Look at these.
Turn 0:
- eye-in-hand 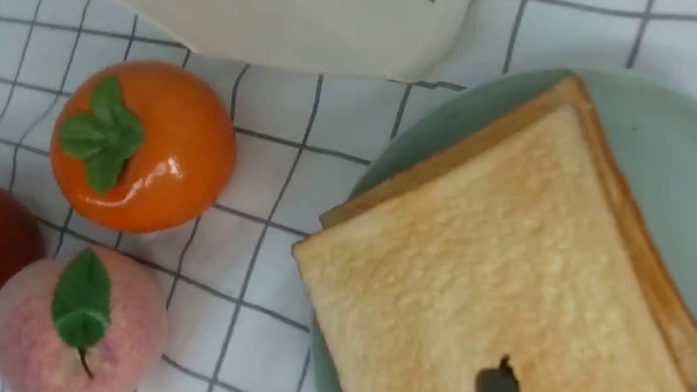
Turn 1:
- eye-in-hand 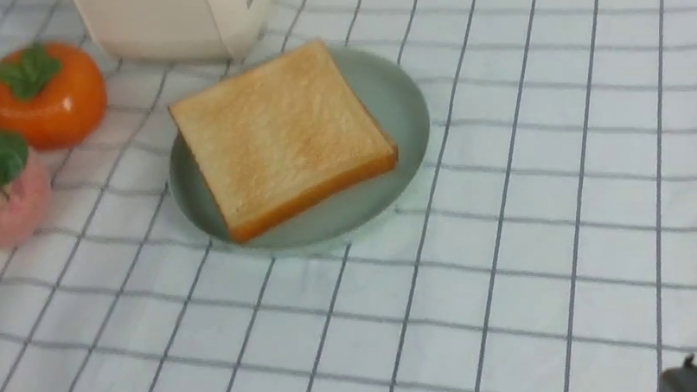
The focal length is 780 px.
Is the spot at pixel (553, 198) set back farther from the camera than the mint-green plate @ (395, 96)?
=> no
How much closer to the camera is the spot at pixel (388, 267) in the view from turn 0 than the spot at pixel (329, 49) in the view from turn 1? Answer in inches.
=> 13.4 inches
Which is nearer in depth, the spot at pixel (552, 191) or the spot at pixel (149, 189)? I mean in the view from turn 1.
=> the spot at pixel (552, 191)
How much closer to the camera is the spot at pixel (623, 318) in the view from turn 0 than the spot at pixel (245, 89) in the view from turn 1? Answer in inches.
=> 12.6 inches
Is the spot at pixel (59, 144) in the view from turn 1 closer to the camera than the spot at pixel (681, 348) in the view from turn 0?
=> no
